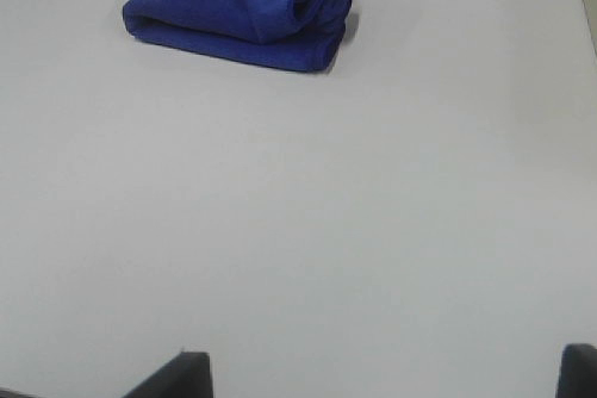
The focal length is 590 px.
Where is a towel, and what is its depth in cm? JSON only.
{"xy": [240, 16], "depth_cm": 47.7}
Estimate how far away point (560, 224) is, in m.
0.420
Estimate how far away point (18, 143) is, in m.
0.450
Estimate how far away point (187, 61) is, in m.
0.510
